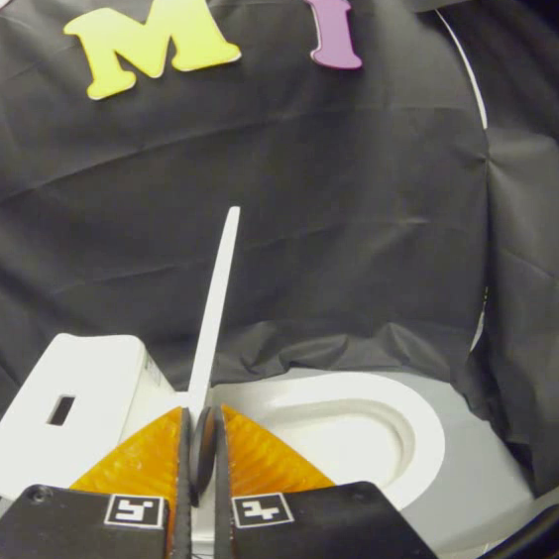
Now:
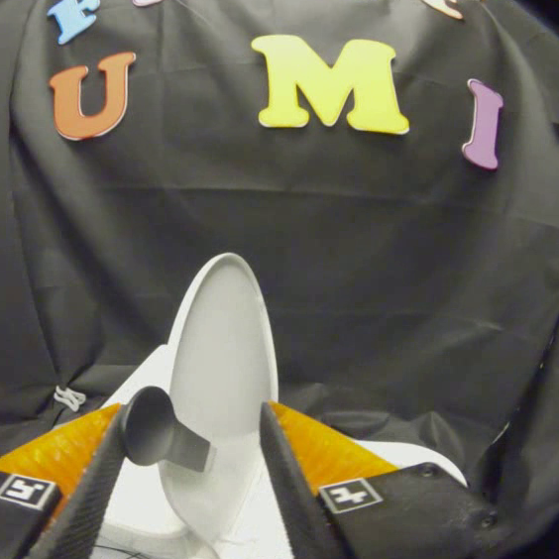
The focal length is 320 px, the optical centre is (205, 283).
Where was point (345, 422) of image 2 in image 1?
[303, 355]
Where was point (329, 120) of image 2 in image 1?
[156, 72]
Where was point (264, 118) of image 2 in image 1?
[93, 92]
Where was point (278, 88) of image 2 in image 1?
[97, 61]
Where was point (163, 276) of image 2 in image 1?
[69, 265]
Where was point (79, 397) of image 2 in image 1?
hidden
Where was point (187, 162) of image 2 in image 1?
[43, 156]
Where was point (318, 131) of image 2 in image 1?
[149, 85]
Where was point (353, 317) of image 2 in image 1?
[259, 251]
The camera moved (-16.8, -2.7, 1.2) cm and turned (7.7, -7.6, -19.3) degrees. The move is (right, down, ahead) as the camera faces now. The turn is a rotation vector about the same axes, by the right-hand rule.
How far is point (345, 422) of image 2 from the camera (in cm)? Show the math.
In image 1: (303, 355)
Lens distortion: too large to triangulate
Estimated depth ≈ 108.7 cm
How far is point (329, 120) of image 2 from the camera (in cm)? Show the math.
In image 1: (156, 72)
Lens distortion: too large to triangulate
Estimated depth ≈ 69.5 cm
